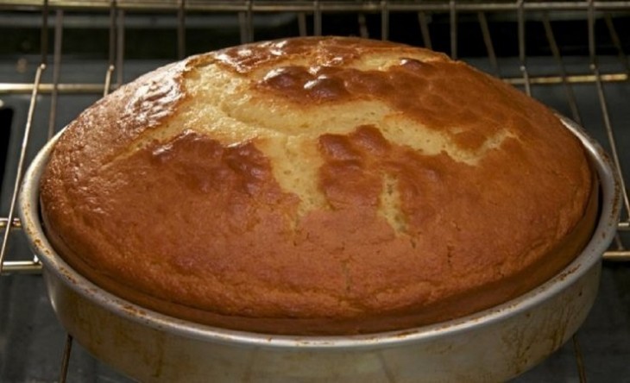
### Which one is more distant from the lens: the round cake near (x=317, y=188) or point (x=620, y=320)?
Point (x=620, y=320)

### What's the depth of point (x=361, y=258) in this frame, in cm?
64.0 cm

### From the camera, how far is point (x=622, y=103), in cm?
95.2 cm

